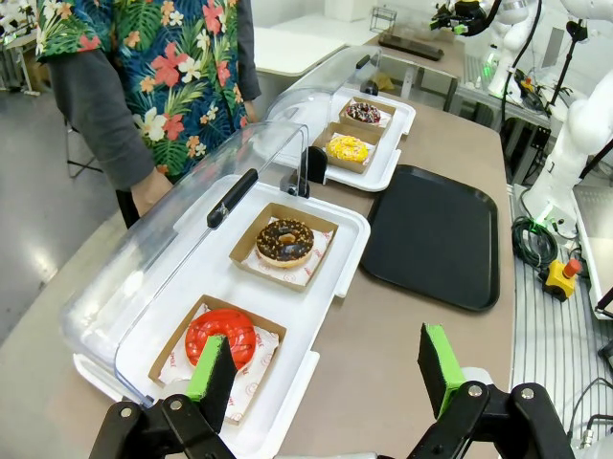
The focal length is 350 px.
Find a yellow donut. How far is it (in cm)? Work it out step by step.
Pixel: (343, 147)
Opposite edges: (328, 144), (366, 151)
Span in the image = √((366 - 328)² + (151 - 144)²) = 39 px
Actual span ≈ 8.7 cm
Depth = focal length · actual span / span in the image = 350 · 8.7 / 39 = 78.1 cm
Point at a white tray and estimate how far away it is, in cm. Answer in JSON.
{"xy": [209, 273], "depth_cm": 53.0}
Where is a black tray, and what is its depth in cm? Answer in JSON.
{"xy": [433, 243], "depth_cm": 61.9}
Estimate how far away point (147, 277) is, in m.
0.313
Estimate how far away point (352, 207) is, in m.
0.666
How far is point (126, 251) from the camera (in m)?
0.344
